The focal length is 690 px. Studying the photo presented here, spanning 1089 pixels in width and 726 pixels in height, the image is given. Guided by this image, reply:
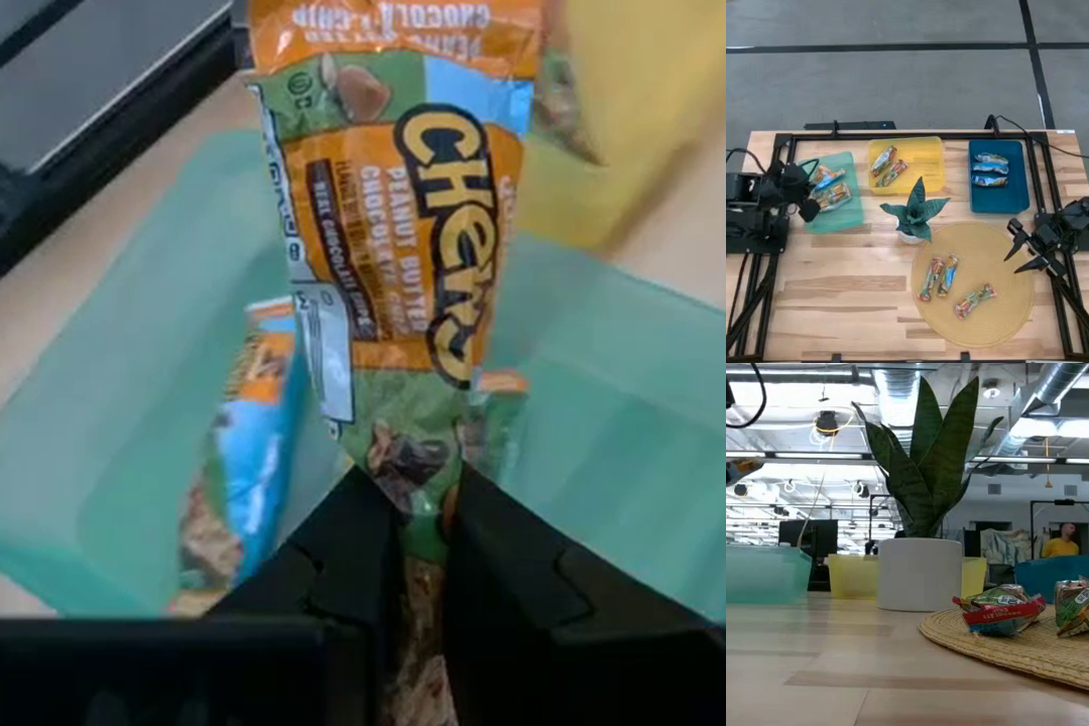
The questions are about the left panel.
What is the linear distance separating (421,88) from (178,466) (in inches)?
9.61

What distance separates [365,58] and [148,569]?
247 mm

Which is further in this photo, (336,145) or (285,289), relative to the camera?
(285,289)

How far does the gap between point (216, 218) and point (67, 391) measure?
0.361 feet

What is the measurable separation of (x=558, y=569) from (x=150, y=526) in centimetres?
24.5

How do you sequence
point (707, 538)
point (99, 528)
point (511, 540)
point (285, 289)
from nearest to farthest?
point (511, 540) < point (707, 538) < point (99, 528) < point (285, 289)

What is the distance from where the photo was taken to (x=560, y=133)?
32.0cm

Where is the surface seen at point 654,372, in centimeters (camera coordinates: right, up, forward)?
(12.0, -0.4, 28.7)

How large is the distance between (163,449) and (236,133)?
17.5cm

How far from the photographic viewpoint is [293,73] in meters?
0.078

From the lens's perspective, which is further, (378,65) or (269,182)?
(269,182)

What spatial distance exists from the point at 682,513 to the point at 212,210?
25.3cm

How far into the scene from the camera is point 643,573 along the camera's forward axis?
256mm

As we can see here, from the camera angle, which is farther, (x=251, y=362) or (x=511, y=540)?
(x=251, y=362)

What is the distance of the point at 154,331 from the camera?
322 mm

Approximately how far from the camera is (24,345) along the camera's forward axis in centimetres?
32.8

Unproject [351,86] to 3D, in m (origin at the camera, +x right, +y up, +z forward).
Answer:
(-0.001, 0.031, 0.078)

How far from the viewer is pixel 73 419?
30.8 centimetres

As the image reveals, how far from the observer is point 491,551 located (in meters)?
0.073

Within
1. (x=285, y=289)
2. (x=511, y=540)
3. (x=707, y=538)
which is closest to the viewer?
(x=511, y=540)

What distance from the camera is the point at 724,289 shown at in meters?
0.299

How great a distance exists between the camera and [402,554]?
0.086m

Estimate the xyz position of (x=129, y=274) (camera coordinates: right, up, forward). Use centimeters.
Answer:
(-11.5, 4.3, 33.7)
